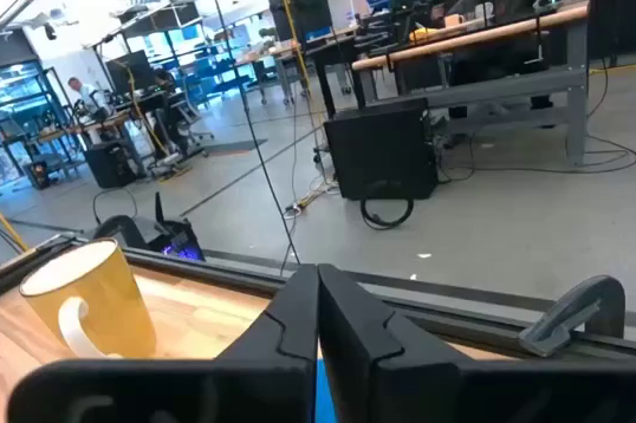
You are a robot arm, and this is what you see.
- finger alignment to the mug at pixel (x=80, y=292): 19.4 cm to the left and 13.3 cm down.
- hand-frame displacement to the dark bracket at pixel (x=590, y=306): 21.0 cm to the right, 10.4 cm down and 13.6 cm forward.
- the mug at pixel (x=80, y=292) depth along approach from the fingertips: 19.9 cm.
